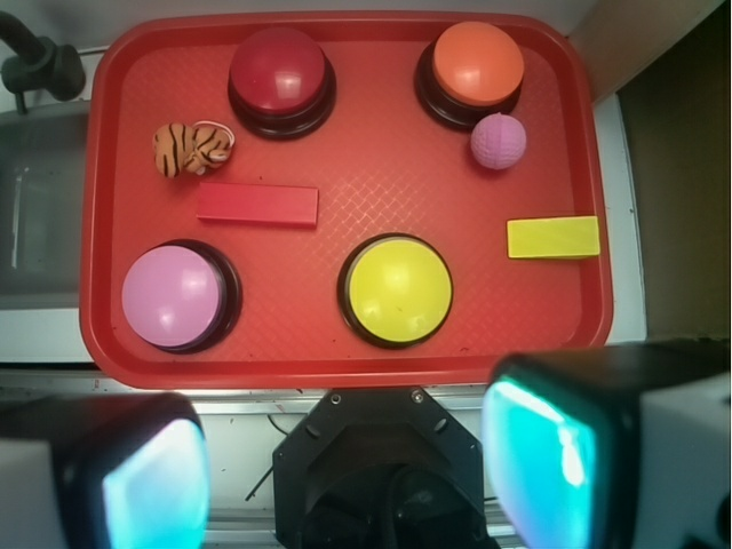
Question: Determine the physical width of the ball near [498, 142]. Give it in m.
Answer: about 0.042 metres

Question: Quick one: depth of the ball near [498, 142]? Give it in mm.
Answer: about 278 millimetres

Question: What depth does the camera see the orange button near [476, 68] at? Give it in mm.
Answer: about 279 millimetres

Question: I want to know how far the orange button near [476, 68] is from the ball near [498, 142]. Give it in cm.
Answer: about 6.0 centimetres

